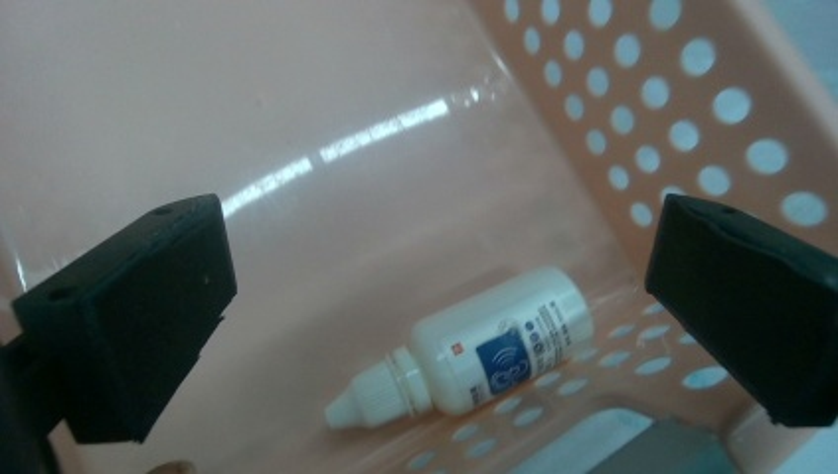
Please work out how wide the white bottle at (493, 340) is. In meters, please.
0.028m.

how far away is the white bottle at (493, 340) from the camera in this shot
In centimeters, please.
12.2cm.

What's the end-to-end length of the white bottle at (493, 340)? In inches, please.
3.3in.

